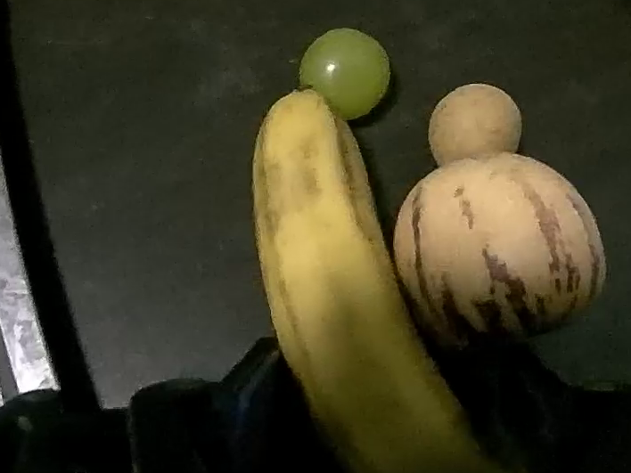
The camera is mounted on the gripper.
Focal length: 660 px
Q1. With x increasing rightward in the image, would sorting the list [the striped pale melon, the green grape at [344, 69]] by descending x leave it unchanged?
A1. Yes.

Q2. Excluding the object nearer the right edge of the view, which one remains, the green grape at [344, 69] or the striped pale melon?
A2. The green grape.

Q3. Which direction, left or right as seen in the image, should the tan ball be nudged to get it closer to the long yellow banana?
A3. Left.

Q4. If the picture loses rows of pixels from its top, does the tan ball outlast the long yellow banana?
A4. No.

